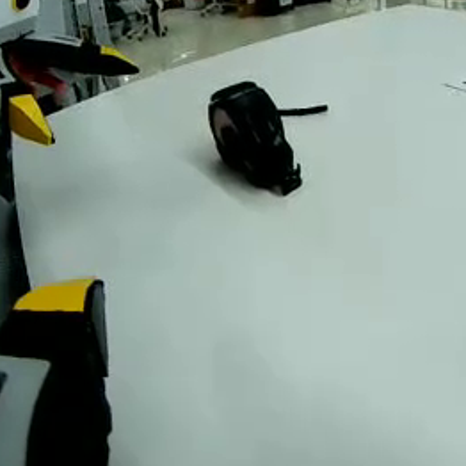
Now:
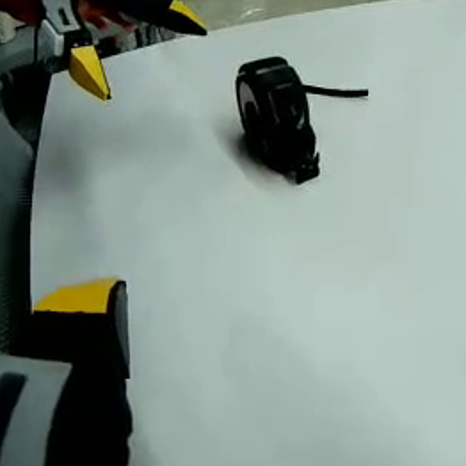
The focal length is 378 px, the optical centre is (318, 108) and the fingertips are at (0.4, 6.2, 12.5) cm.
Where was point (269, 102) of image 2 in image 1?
[247, 123]
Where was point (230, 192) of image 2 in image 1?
[215, 214]
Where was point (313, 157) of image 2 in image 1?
[294, 169]
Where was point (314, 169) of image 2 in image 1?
[297, 179]
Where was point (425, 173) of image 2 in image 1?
[397, 168]
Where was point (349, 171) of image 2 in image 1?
[327, 180]
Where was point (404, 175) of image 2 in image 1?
[379, 173]
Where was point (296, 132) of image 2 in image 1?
[274, 148]
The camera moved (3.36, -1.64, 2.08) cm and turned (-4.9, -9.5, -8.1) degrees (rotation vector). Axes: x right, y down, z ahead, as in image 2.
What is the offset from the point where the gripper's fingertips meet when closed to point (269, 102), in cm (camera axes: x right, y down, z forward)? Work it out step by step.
Match in image 1: (247, 123)
Lens distortion: small
Without the rotation = (247, 123) rotated by (4.9, 9.5, 8.1) degrees = (311, 85)
Disparity in x = 311 - 269 = 42 px
Pixels from centre = 311 - 318 = -7 px
Depth = (focal length * move right - pixels from centre * move ahead) / disparity = (378 * 3.36 - (-7) * 2.08) / 42 = (1270.08 - (-14.56)) / 42 = 1284.64 / 42 = 30.6 cm
Right of the camera = (x - centre x) * depth / focal length = (269 - 318) * 30.6 / 378 = -4.0 cm
Down from the camera = (y - centre y) * depth / focal length = (102 - 108) * 30.6 / 378 = -0.5 cm
Offset = (right, down, depth) - fingertips = (-4.0, -0.5, 30.6) - (0.4, 6.2, 12.5) = (-4.4, -6.7, 18.1) cm
Between the fingers? no
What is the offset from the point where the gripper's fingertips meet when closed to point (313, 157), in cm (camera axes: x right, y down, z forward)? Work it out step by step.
Match in image 1: (294, 169)
Lens distortion: small
Without the rotation = (294, 169) rotated by (4.9, 9.5, 8.1) degrees = (351, 137)
Disparity in x = 351 - 313 = 38 px
Pixels from centre = 351 - 318 = 33 px
Depth = (focal length * move right - pixels from centre * move ahead) / disparity = (378 * 3.36 - 33 * 2.08) / 38 = (1270.08 - 68.64) / 38 = 1201.44 / 38 = 31.6 cm
Right of the camera = (x - centre x) * depth / focal length = (313 - 318) * 31.6 / 378 = -0.4 cm
Down from the camera = (y - centre y) * depth / focal length = (157 - 108) * 31.6 / 378 = 4.1 cm
Offset = (right, down, depth) - fingertips = (-0.4, 4.1, 31.6) - (0.4, 6.2, 12.5) = (-0.8, -2.1, 19.1) cm
Between the fingers? no
